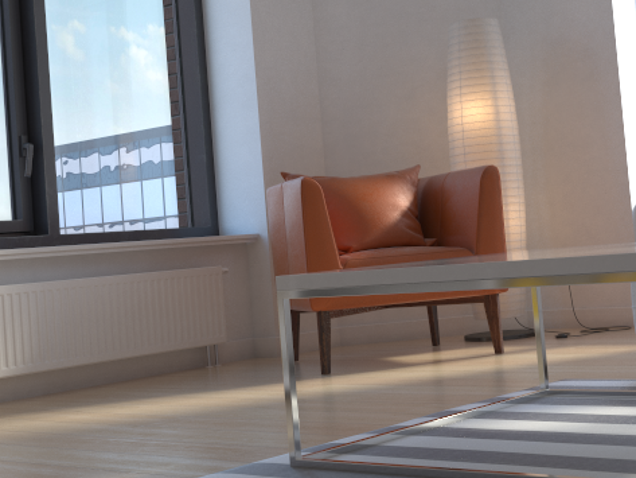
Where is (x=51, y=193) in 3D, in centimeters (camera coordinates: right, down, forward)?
(-117, -20, 531)

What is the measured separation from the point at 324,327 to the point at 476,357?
664mm

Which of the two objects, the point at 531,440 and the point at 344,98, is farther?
the point at 344,98

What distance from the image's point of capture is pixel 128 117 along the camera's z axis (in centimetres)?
581

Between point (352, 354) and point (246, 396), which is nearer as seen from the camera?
point (246, 396)

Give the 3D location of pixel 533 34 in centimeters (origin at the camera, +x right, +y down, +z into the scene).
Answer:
(111, -105, 606)

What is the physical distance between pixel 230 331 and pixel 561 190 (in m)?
1.80

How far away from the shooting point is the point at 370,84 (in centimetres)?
615

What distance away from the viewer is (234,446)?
10.5ft

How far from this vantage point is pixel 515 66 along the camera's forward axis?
6.14m

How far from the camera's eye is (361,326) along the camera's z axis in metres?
6.12

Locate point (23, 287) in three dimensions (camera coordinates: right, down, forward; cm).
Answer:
(-117, 19, 483)

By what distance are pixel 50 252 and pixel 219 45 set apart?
5.09 feet

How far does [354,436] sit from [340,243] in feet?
6.76

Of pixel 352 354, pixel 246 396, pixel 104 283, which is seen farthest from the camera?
pixel 352 354

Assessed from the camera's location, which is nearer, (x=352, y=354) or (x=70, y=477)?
(x=70, y=477)

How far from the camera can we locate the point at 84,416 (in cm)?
413

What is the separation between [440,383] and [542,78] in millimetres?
2388

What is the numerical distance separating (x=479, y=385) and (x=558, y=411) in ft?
2.66

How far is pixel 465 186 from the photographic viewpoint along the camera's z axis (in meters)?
5.07

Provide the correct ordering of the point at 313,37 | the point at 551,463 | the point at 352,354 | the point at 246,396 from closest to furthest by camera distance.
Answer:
the point at 551,463, the point at 246,396, the point at 352,354, the point at 313,37

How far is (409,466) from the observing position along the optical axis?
99.2 inches

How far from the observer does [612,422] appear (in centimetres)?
295
